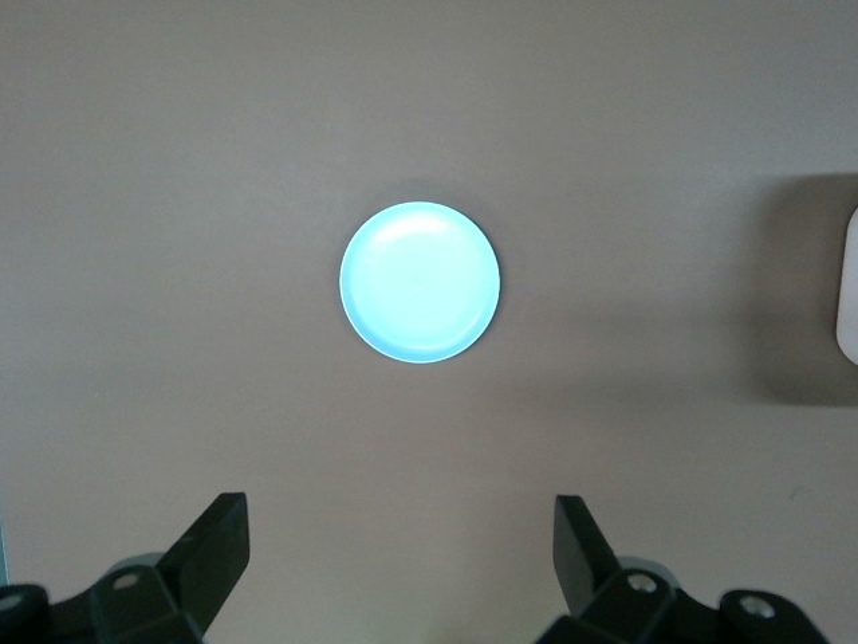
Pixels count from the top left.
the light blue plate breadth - 18.7cm.
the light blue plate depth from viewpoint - 61.2cm.
